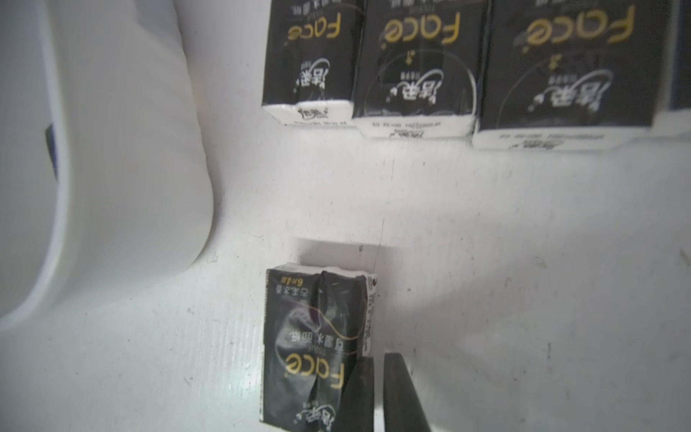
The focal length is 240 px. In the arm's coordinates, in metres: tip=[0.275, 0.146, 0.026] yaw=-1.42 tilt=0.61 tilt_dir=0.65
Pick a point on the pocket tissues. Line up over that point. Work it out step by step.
Pocket tissues: at (317, 347)
Going straight down, the gripper lands at: (377, 344)
Error right in the picture ~ -0.015 m
Error up in the picture ~ 0.008 m
Picture right, in the arm's axes = (cos(yaw), sin(yaw)) = (cos(-1.42), sin(-1.42)) = (0.150, -0.989)
Picture up, in the arm's axes = (-sin(yaw), cos(yaw)) = (0.989, 0.150)
Move = error right * picture right + error up * picture up = -0.015 * (0.150, -0.989) + 0.008 * (0.989, 0.150) = (0.006, 0.016) m
New position = tip + move = (0.275, 0.146) + (0.006, 0.016) = (0.281, 0.162) m
Distance to move = sqrt(0.006**2 + 0.016**2) = 0.017 m
Lined up before the move (within 0.02 m)? 0.017 < 0.02, so yes
